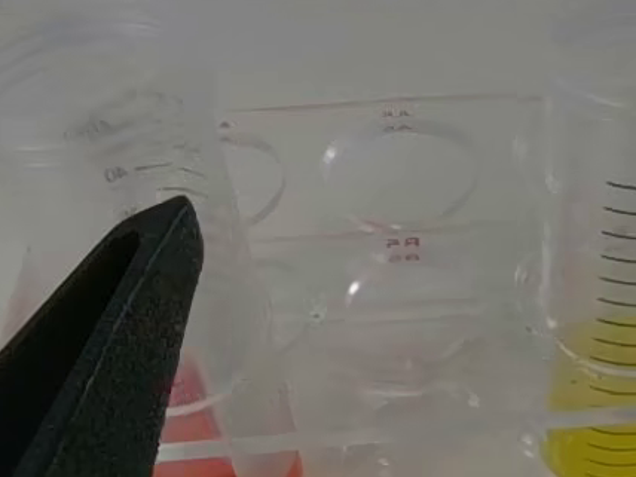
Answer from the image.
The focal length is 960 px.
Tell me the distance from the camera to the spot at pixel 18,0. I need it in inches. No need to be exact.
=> 16 inches
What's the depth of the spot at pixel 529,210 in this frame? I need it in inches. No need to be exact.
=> 11 inches
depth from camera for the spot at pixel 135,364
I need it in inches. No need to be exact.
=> 4 inches
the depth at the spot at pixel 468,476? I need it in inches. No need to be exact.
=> 9 inches
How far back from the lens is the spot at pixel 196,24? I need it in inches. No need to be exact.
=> 15 inches
